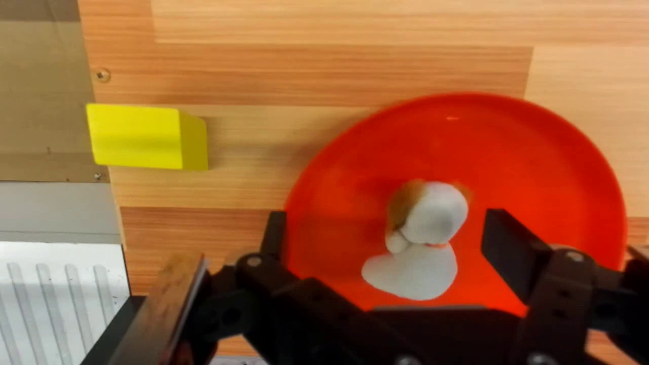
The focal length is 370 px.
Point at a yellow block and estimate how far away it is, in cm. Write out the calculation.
Pixel: (144, 137)
Opposite edges: (145, 167), (148, 107)
Size in pixels = sqrt((148 - 145)**2 + (167 - 107)**2) = 60 px
Real size ~ 3.0 cm
Distance = focal length * real size / size in pixels = 370 * 3.0 / 60 = 18.5 cm
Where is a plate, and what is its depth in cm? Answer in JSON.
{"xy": [533, 161], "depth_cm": 20.5}
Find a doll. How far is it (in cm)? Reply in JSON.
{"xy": [421, 253], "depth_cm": 19.6}
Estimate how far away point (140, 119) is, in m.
0.18
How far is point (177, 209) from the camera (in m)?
0.23
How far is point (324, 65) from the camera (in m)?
0.20
